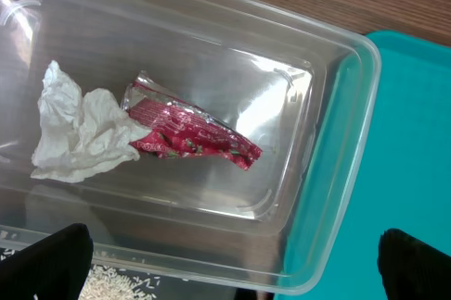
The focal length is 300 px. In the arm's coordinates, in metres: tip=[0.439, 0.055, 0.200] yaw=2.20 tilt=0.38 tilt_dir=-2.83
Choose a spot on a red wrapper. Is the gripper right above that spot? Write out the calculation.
Red wrapper: pixel (189, 134)
Going straight down, the gripper lands at: (210, 154)
Offset right in the picture: about -0.018 m
Offset up in the picture: about 0.018 m
Picture right, in the arm's axes = (cos(yaw), sin(yaw)) = (cos(2.20), sin(2.20)) = (-0.589, 0.808)
Picture up, in the arm's axes = (-sin(yaw), cos(yaw)) = (-0.808, -0.589)
Move = offset right * picture right + offset up * picture up = -0.018 * (-0.589, 0.808) + 0.018 * (-0.808, -0.589) = (-0.004, -0.025) m
Target = tip + move = (0.439, 0.055) + (-0.004, -0.025) = (0.435, 0.030) m
Length of the move = sqrt((-0.004)^2 + (-0.025)^2) = 0.025 m
Lined up (within 0.02 m)? 0.025 >= 0.02, so no
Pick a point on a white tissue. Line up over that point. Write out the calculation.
White tissue: pixel (90, 129)
Going straight down, the gripper lands at: (210, 154)
Offset right in the picture: about -0.096 m
Offset up in the picture: about 0.023 m
Picture right, in the arm's axes = (cos(yaw), sin(yaw)) = (cos(2.20), sin(2.20)) = (-0.589, 0.808)
Picture up, in the arm's axes = (-sin(yaw), cos(yaw)) = (-0.808, -0.589)
Move = offset right * picture right + offset up * picture up = -0.096 * (-0.589, 0.808) + 0.023 * (-0.808, -0.589) = (0.038, -0.091) m
Target = tip + move = (0.439, 0.055) + (0.038, -0.091) = (0.477, -0.036) m
Length of the move = sqrt(0.038^2 + (-0.091)^2) = 0.099 m
Lined up before moving (within 0.02 m)? 0.099 >= 0.02, so no
